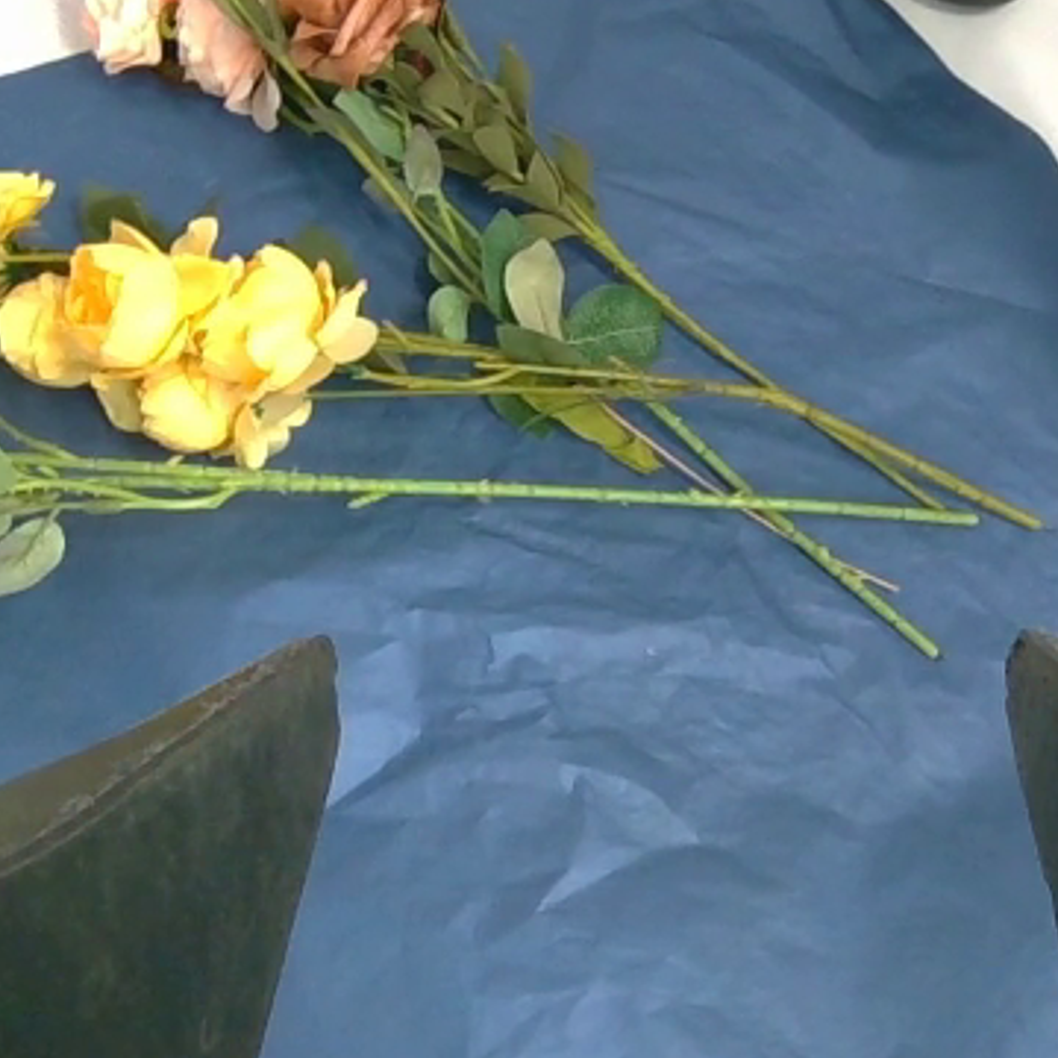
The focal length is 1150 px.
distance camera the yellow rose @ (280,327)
0.366 meters
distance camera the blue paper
0.380 meters
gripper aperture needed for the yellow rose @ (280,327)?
0.039 meters
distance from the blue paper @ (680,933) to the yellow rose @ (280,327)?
0.237 meters
